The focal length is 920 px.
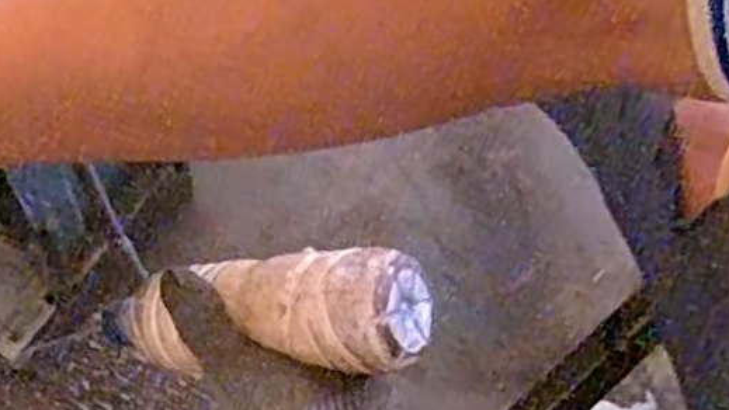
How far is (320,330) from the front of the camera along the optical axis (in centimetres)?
45.8

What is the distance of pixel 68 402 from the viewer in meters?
0.711

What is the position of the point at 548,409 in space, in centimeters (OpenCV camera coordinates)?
(14.6, 16.5, 74.2)

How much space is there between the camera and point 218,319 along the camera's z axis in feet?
1.574

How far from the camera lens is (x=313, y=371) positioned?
0.470m

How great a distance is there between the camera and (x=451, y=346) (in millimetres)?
789

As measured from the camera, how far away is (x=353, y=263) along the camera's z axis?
1.517 ft

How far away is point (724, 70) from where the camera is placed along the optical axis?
237 millimetres

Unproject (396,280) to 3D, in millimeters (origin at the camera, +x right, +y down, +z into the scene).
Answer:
(15, 38, 459)

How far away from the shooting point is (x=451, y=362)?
0.783m

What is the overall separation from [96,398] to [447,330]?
0.303 metres

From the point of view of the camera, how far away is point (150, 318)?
53.4 centimetres

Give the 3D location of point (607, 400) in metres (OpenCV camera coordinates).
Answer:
(0.195, 0.161, 0.756)
